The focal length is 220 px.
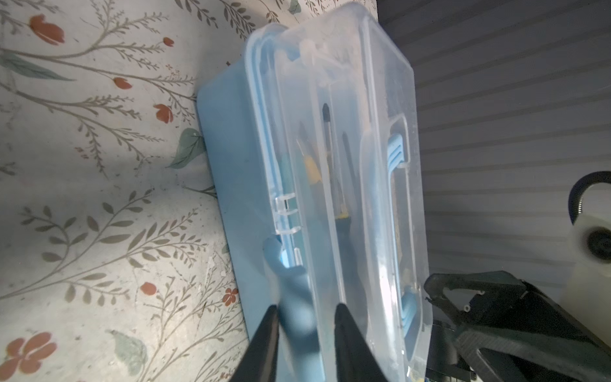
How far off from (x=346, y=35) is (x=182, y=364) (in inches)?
8.15

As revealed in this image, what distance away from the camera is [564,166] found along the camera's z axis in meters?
0.48

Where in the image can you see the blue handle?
(395, 152)

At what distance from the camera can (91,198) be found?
11.7cm

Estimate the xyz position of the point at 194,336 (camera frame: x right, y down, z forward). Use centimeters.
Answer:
(-8.0, 9.7, 15.6)

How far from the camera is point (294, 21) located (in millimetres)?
269

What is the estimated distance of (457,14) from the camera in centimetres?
52.5

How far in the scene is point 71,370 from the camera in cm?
10.8

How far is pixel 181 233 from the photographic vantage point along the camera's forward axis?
152mm

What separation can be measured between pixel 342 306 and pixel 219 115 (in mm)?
129

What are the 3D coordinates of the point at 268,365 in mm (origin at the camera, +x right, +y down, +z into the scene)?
(-11, 50, 67)

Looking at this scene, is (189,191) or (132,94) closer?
(132,94)

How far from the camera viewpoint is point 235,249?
0.17 metres

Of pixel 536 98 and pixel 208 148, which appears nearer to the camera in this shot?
pixel 208 148

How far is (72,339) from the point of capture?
0.357 ft

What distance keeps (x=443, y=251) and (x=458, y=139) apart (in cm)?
30.6

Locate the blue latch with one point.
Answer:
[287, 279]

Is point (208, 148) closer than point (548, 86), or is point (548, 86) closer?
point (208, 148)

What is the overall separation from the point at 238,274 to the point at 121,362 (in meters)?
0.08
